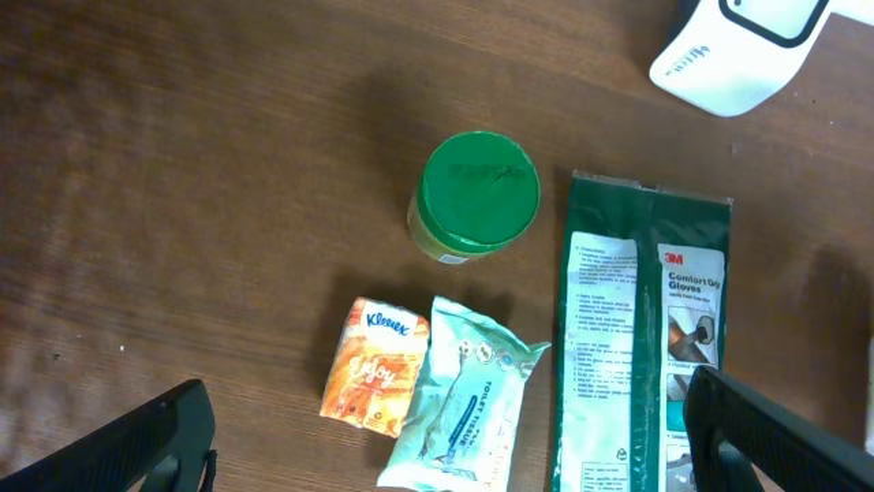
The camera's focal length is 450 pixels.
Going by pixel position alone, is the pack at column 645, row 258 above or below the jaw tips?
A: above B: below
A
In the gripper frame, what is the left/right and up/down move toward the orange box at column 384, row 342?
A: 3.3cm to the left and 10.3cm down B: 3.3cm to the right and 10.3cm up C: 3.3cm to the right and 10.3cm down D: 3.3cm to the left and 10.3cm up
A
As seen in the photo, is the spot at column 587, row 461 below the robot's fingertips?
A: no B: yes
B
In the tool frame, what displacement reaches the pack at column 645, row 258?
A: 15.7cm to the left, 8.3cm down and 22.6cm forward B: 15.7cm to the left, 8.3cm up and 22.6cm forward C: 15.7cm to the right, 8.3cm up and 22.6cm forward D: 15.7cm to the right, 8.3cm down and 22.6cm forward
D
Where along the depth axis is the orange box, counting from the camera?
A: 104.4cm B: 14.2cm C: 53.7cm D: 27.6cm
D
